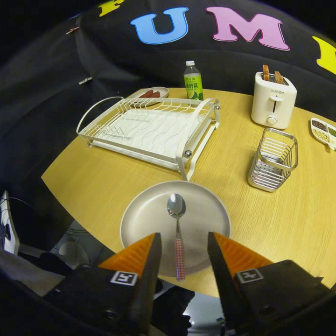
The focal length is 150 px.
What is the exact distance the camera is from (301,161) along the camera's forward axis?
268 millimetres

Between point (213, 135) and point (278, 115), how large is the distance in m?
0.21

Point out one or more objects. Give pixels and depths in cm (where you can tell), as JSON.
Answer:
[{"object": "spoon", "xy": [177, 229]}, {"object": "dish rack", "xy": [150, 128], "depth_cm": 47.6}, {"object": "wire basket", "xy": [273, 161]}, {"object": "plate", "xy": [203, 210], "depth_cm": 26.2}]

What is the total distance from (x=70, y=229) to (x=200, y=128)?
1.52m

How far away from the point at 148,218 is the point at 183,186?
0.10 metres

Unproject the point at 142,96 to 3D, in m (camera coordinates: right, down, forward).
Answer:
(-0.134, -0.403, 0.676)

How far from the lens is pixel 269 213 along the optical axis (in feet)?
0.75

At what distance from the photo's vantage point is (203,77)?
25.16 inches

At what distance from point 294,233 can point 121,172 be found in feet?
1.41

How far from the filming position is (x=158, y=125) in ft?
1.56

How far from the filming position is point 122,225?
0.26 m

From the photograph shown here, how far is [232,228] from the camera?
23.6cm

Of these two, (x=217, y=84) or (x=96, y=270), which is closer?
(x=96, y=270)

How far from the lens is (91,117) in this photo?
94.5 cm

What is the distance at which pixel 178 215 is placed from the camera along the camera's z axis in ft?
0.87

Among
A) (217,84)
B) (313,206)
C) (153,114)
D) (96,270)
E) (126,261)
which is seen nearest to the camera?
(96,270)

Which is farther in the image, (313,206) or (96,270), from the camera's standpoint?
(313,206)

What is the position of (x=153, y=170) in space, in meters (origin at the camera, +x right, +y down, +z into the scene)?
(-0.036, 0.006, 0.373)
